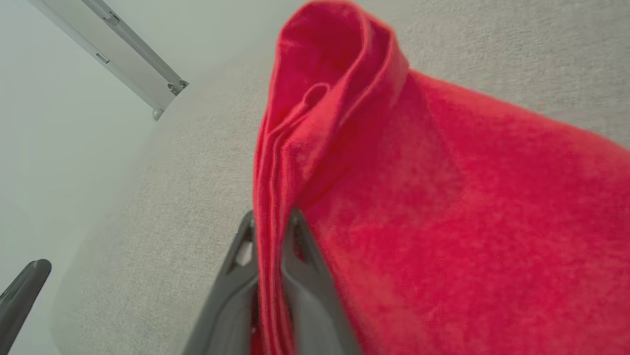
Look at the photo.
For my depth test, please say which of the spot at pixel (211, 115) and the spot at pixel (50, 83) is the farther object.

The spot at pixel (50, 83)

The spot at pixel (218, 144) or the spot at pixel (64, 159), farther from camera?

The spot at pixel (64, 159)

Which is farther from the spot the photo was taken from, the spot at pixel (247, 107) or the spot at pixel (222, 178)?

The spot at pixel (247, 107)

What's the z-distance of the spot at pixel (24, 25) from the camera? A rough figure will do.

Roughly 0.74 m

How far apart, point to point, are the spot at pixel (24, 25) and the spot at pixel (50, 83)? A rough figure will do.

Roughly 0.14 m

